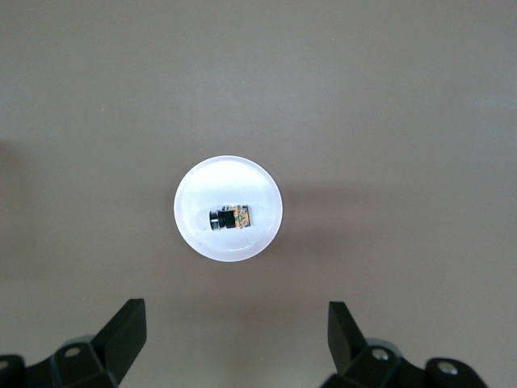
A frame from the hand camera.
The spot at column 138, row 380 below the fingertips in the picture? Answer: yes
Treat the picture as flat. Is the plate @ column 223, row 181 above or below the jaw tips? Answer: above
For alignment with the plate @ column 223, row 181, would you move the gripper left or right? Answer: left
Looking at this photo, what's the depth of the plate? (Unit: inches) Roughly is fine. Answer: 21
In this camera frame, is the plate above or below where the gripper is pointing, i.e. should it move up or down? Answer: up
